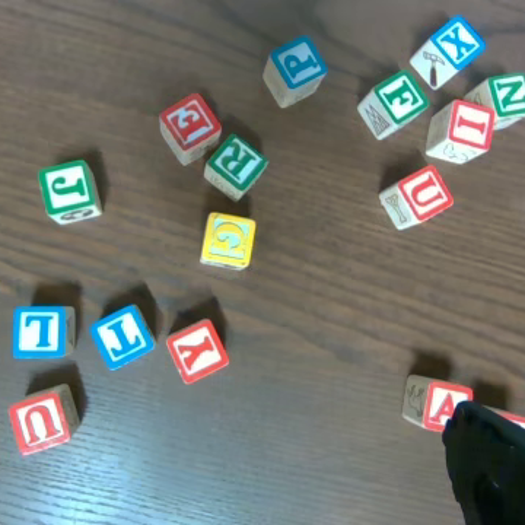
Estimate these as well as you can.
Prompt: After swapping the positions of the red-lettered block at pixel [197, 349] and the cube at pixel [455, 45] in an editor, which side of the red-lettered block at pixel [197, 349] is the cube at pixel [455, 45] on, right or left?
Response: left

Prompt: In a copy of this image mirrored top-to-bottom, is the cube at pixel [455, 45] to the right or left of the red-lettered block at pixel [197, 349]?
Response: right

